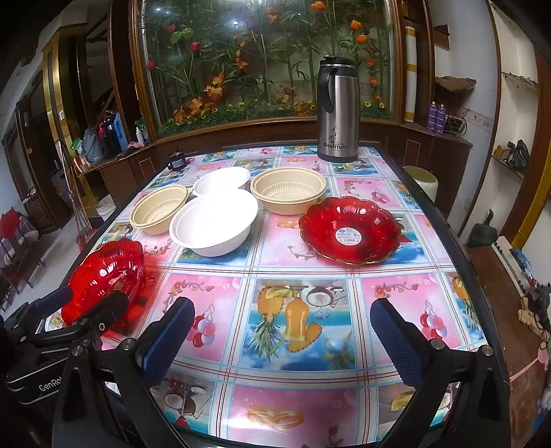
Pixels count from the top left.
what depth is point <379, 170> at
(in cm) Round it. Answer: Roughly 53 centimeters from the viewpoint.
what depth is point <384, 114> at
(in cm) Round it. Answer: Roughly 116 centimeters from the viewpoint.
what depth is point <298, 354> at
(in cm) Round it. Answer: Roughly 20 centimeters from the viewpoint.
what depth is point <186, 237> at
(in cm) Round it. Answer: Roughly 33 centimeters from the viewpoint.
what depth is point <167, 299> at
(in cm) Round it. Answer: Roughly 27 centimeters from the viewpoint.
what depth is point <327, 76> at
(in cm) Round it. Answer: Roughly 39 centimeters from the viewpoint.
